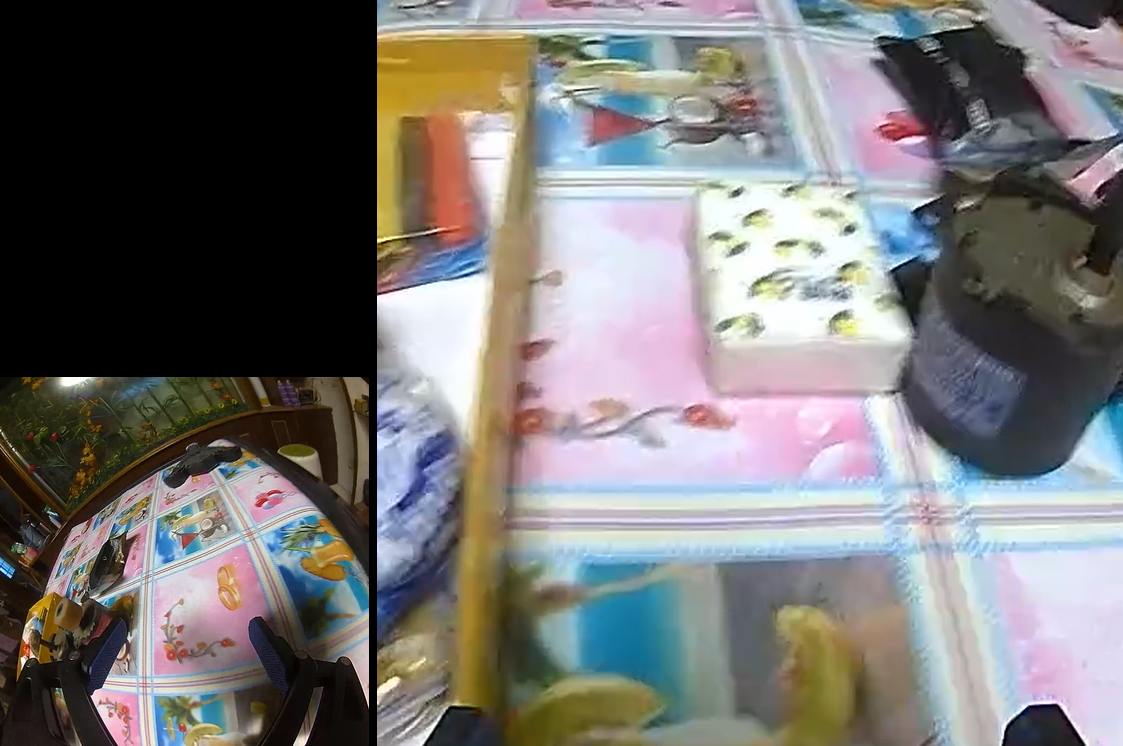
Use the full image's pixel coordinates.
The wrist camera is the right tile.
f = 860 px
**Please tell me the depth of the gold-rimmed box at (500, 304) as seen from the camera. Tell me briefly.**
Approximately 8.0 inches.

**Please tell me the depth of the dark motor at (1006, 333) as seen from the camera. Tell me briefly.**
Approximately 7.7 inches.

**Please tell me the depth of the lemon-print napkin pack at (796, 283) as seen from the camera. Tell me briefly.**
Approximately 9.0 inches.

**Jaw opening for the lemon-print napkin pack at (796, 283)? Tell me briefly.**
About 2.1 inches, judging by the image.

